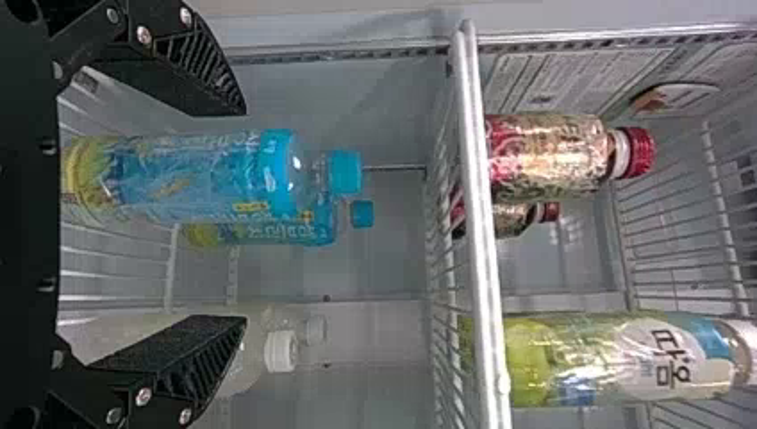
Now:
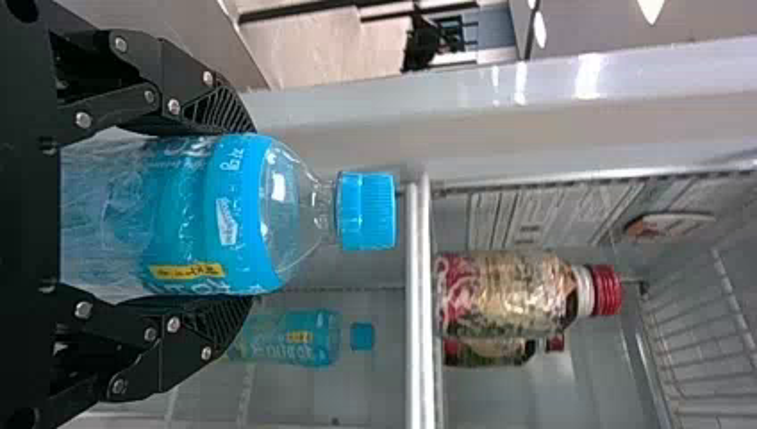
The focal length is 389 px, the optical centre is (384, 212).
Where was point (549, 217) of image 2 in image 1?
[566, 85]
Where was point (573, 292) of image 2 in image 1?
[613, 152]
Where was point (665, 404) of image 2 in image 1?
[622, 264]
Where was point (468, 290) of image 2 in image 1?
[514, 151]
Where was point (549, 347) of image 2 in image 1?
[544, 217]
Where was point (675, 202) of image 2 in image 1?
[693, 71]
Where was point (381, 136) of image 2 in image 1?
out of view
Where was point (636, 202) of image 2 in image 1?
[657, 70]
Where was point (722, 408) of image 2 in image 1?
[676, 262]
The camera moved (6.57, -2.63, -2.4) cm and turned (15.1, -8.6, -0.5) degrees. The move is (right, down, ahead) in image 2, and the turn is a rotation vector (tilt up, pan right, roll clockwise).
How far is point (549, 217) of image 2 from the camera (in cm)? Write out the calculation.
Same point in image 1: (566, 85)
Lens distortion: small
Corrected for the turn = (566, 85) rotated by (-15.1, 8.6, 0.5) degrees = (632, 188)
Shift in x = 632 - 549 = 83 px
Pixels from centre = 632 - 384 = 248 px
Depth = (focal length * move right - pixels from centre * move ahead) / shift = (389 * 6.57 - 248 * (-2.4)) / 83 = (2555.73 - (-595.2)) / 83 = 3150.93 / 83 = 38.0 cm
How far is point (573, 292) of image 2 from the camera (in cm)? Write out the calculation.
Same point in image 1: (613, 152)
Lens distortion: small
Corrected for the turn = (613, 152) rotated by (-15.1, 8.6, 0.5) degrees = (699, 257)
Shift in x = 699 - 573 = 126 px
Pixels from centre = 699 - 384 = 315 px
Depth = (focal length * move right - pixels from centre * move ahead) / shift = (389 * 6.57 - 315 * (-2.4)) / 126 = (2555.73 - (-756)) / 126 = 3311.73 / 126 = 26.3 cm
